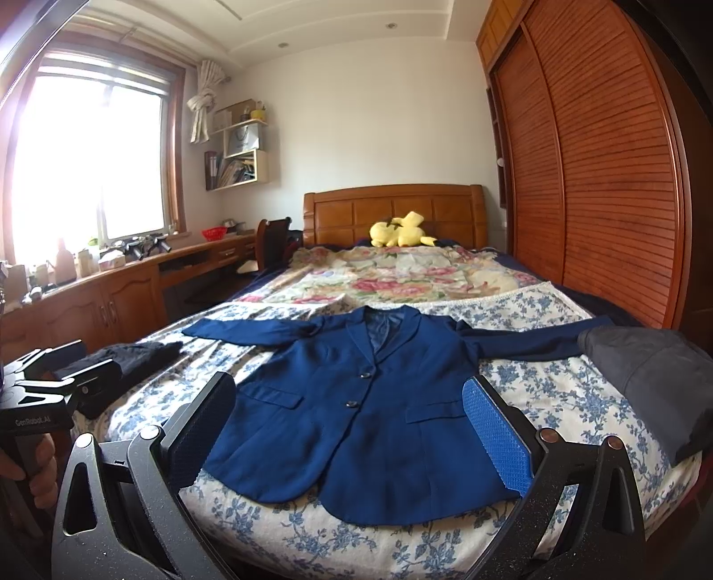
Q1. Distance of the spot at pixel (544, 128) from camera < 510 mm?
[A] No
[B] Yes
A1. A

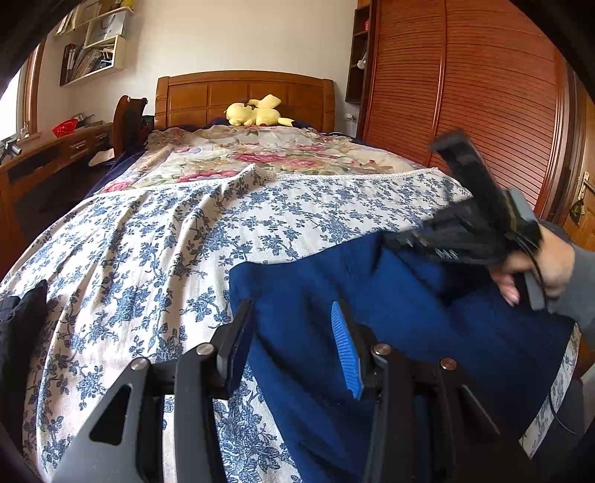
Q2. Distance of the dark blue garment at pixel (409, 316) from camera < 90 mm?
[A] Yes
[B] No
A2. B

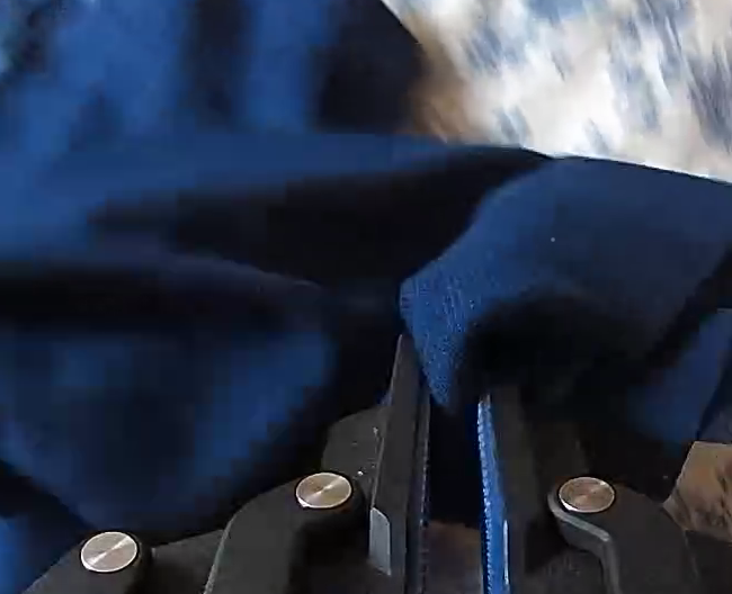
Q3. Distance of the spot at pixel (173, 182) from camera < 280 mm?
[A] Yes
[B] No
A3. A

